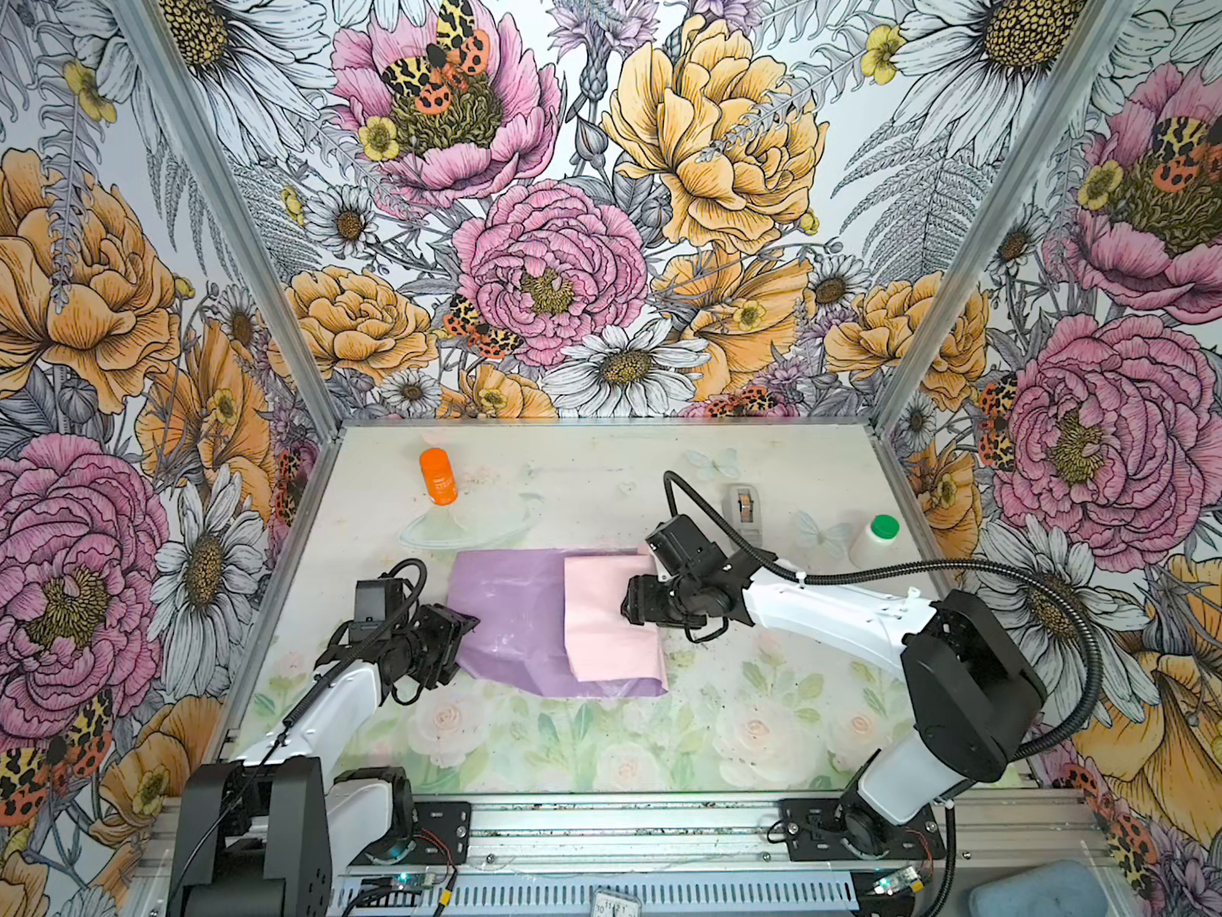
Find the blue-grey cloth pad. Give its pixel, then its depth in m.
(1061, 888), 0.686 m
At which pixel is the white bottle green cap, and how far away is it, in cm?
(884, 528), 94.3 cm
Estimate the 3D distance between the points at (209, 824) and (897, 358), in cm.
127.1
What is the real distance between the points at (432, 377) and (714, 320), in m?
0.583
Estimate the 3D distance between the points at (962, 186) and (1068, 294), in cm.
24.3
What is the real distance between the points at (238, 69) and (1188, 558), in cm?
133.1
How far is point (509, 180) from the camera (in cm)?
91.1
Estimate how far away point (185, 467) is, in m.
0.829
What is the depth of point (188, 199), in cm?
84.5
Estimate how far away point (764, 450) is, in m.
1.215
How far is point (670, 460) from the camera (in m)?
1.187
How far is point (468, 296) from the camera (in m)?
1.061
